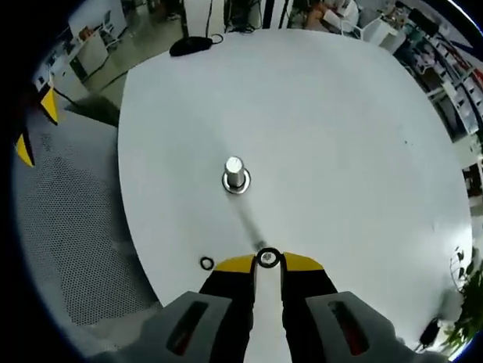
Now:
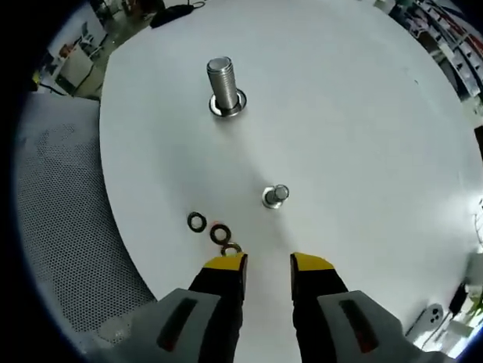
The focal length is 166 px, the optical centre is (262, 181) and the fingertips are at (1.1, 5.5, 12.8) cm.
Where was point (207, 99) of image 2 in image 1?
[220, 173]
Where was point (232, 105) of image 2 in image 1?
[240, 184]
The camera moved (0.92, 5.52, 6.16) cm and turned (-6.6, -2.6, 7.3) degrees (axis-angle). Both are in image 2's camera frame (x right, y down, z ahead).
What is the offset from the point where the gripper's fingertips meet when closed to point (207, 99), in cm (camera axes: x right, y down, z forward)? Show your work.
Same point in image 1: (220, 173)
Lens distortion: too large to triangulate
Estimated depth ≈ 16.2 cm
Right of the camera ≈ -6.1 cm
Down from the camera ≈ -9.2 cm
Offset = (right, down, depth) - fingertips = (-6.1, -9.2, 16.2) - (1.1, 5.5, 12.8) = (-7.2, -14.7, 3.4) cm
Is that point where the fingertips would close? no
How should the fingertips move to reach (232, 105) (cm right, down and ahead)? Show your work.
Same point in image 1: (240, 184)
Lens distortion: too large to triangulate
Estimated depth ≈ 14.0 cm
Right of the camera ≈ -2.7 cm
Down from the camera ≈ -7.1 cm
Offset = (right, down, depth) - fingertips = (-2.7, -7.1, 14.0) - (1.1, 5.5, 12.8) = (-3.8, -12.6, 1.2) cm
Is that point where the fingertips would close? no
